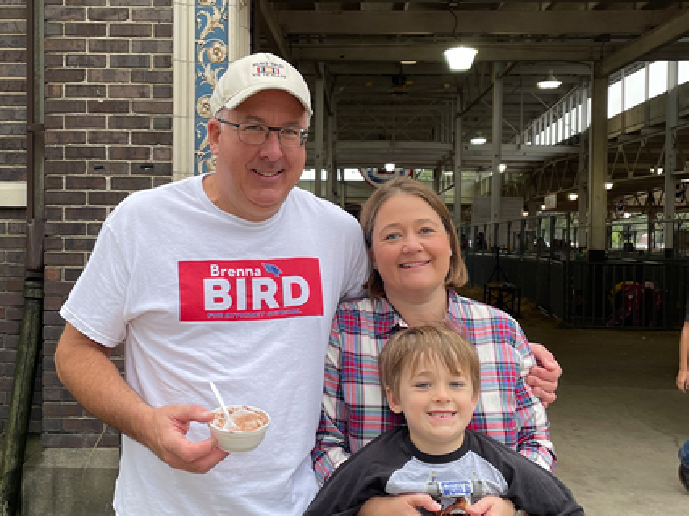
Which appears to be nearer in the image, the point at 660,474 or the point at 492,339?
the point at 492,339

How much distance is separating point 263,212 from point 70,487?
332cm

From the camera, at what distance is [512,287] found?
48.1ft

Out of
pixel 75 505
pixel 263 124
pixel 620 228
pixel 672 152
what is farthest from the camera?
pixel 672 152

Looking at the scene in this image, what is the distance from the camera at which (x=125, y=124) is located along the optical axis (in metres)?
4.36

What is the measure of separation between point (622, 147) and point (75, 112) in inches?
1067

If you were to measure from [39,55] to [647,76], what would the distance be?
2530 cm

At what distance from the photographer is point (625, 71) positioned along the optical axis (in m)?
27.8

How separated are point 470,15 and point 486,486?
11.5 m

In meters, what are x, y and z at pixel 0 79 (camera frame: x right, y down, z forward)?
(-2.29, -1.19, 4.55)

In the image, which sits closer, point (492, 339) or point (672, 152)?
point (492, 339)

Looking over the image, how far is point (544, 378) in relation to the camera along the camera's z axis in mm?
2061

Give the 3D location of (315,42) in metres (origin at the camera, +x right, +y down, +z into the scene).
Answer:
(-0.58, -4.26, 13.90)

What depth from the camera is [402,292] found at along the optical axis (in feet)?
6.60

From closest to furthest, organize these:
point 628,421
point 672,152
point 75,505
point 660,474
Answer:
point 75,505 → point 660,474 → point 628,421 → point 672,152

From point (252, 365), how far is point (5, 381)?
355 cm

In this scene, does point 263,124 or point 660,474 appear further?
point 660,474

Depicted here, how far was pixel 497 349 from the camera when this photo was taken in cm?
202

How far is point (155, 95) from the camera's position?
4.35 m

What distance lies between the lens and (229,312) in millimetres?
1811

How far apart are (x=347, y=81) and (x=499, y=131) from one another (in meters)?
5.49

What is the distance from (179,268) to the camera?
5.93 feet

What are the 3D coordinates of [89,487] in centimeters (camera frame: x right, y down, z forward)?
(-161, 145, 435)
